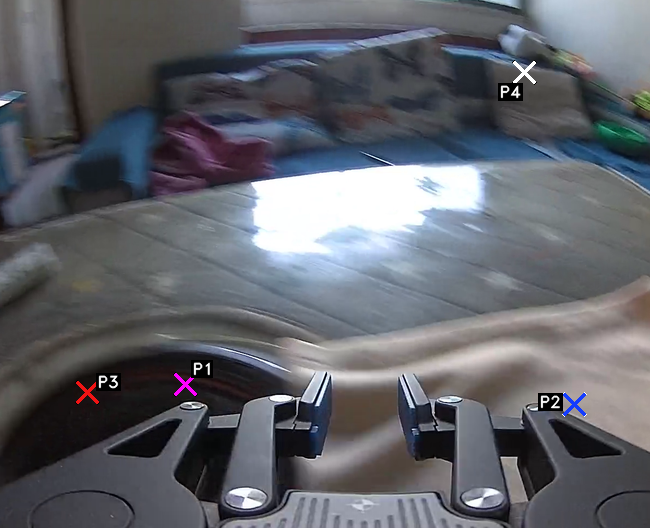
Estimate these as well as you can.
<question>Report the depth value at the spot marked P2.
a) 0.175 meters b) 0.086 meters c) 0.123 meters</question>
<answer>a) 0.175 meters</answer>
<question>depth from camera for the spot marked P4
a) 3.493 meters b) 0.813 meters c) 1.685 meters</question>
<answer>c) 1.685 meters</answer>
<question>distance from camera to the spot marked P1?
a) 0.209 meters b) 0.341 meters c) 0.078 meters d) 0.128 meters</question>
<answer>a) 0.209 meters</answer>
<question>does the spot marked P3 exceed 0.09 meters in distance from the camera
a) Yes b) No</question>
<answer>a) Yes</answer>
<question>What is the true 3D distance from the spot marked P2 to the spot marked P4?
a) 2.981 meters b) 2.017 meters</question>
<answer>b) 2.017 meters</answer>
